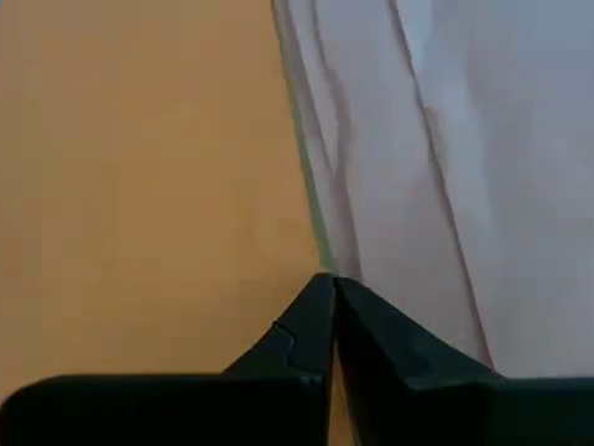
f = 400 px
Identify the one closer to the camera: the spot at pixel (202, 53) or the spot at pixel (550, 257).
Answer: spot at pixel (550, 257)
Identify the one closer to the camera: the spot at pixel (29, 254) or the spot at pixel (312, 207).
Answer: spot at pixel (312, 207)
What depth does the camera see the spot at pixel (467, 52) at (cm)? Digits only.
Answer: 11.4
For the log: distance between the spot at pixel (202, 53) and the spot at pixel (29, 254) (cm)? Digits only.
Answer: 9.2
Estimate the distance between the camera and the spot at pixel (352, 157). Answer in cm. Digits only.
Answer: 11.6
